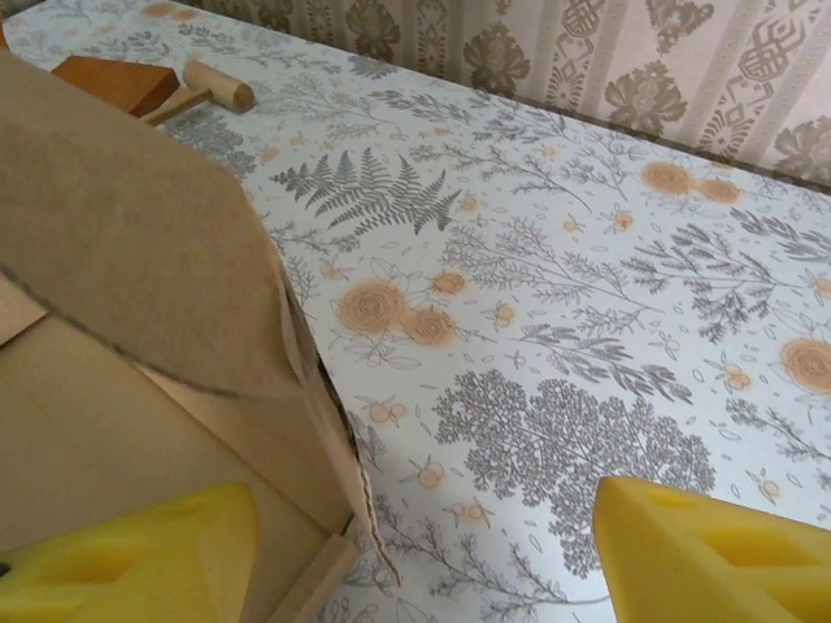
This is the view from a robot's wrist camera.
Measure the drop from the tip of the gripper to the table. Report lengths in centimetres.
18.2 centimetres

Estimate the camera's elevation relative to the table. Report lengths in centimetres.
27.8 centimetres

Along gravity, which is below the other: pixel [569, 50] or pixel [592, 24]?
pixel [569, 50]

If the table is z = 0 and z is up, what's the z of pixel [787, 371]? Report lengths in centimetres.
0.0 centimetres

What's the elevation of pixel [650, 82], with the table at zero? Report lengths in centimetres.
4.1 centimetres

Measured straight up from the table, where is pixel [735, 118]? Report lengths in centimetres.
3.1 centimetres

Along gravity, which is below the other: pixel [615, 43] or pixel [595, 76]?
pixel [595, 76]

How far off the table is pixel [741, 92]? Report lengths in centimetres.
5.2 centimetres

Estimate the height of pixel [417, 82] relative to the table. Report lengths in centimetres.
0.0 centimetres

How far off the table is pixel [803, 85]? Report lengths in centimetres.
6.7 centimetres

